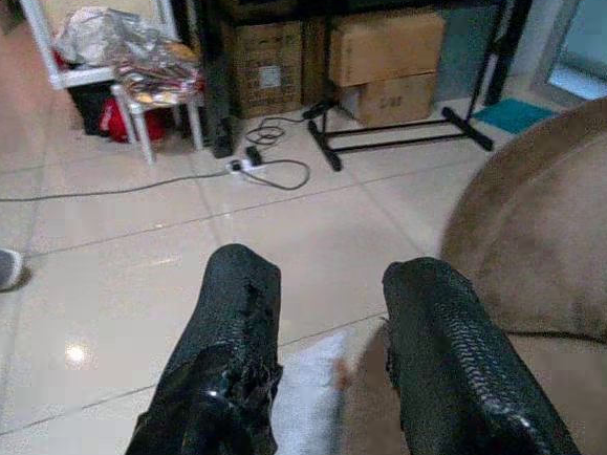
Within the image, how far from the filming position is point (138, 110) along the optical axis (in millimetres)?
1436

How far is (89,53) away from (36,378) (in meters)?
1.210

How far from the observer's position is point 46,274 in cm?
117.6

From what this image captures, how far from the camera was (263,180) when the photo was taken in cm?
149.4

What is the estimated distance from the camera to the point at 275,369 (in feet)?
0.247

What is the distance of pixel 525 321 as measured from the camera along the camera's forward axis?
21.44 inches

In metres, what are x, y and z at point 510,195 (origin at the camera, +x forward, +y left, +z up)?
(0.511, -0.248, 0.038)

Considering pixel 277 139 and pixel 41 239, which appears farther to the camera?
pixel 277 139

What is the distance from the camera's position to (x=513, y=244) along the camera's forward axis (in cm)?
51.5

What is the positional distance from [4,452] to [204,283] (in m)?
1.049

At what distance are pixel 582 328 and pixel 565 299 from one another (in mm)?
57

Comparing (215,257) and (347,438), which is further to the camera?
(347,438)

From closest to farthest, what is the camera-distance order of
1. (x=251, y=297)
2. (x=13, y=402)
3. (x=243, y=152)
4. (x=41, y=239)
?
1. (x=251, y=297)
2. (x=13, y=402)
3. (x=41, y=239)
4. (x=243, y=152)

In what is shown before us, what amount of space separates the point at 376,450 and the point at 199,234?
3.079ft

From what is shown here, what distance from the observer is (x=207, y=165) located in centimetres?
156.9

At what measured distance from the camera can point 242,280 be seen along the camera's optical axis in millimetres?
81

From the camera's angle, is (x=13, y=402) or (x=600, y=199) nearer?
(x=600, y=199)

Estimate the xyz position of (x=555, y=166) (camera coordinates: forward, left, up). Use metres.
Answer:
(0.494, -0.291, 0.071)

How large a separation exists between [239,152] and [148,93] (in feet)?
1.255

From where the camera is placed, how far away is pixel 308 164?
156.7 centimetres

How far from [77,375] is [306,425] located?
0.682 metres

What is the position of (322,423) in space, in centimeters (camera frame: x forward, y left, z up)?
(52.3, -2.3, -24.1)

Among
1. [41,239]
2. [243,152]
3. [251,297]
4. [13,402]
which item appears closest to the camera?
[251,297]
